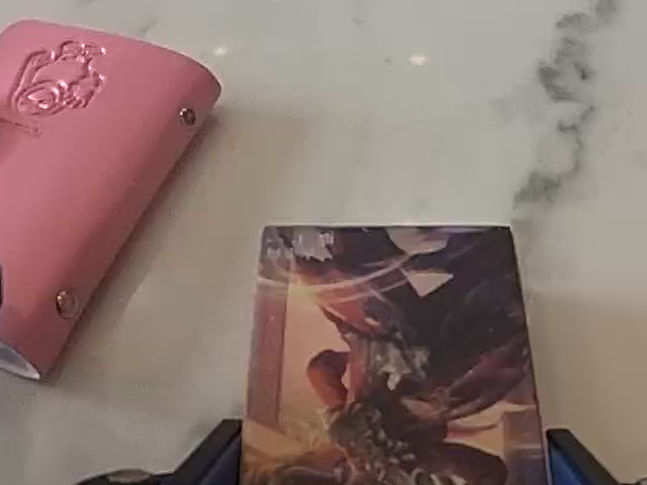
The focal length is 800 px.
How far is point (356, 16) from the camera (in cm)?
26.0
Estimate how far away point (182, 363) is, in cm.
17.7
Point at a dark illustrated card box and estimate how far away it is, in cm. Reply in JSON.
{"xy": [397, 388], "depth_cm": 13.5}
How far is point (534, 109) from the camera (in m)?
0.233
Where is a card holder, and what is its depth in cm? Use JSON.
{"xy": [52, 174], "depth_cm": 18.5}
